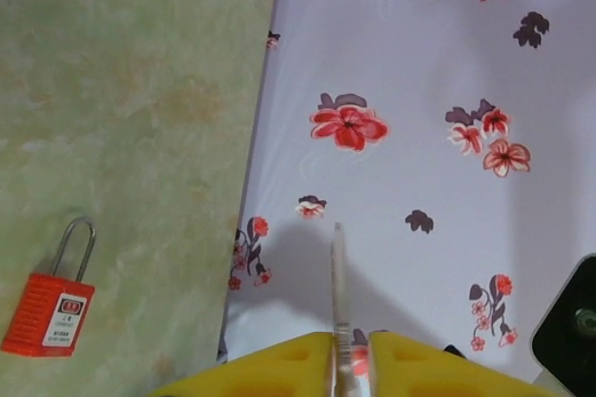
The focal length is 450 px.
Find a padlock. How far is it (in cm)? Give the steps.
Pixel: (49, 316)
Edges: (34, 356), (90, 219)
Apparent span = sqrt((90 - 34)^2 + (356 - 219)^2) = 148 px
Physical span: about 9.4 cm
Distance from the camera = focal length * physical span / apparent span = 450 * 9.4 / 148 = 28.6 cm
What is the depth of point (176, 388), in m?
0.067
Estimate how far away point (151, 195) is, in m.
0.396
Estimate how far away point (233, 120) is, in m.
0.573
